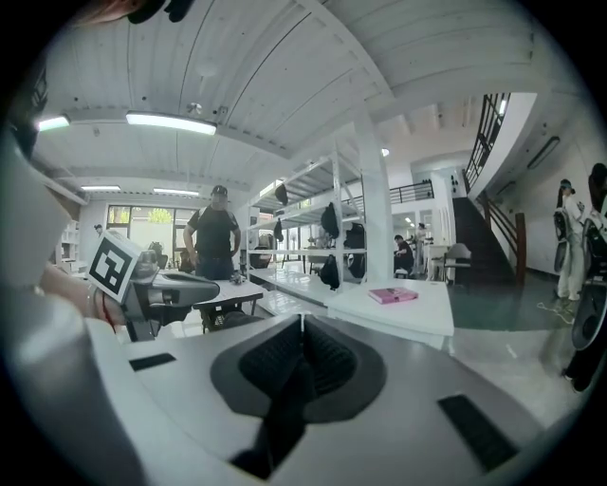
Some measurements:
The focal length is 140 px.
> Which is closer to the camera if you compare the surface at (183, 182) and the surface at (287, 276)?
The surface at (287, 276)
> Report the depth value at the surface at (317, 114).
~5.2 feet
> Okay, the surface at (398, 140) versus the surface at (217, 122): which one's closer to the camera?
The surface at (217, 122)
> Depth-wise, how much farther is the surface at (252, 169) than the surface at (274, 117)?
~4.5 feet
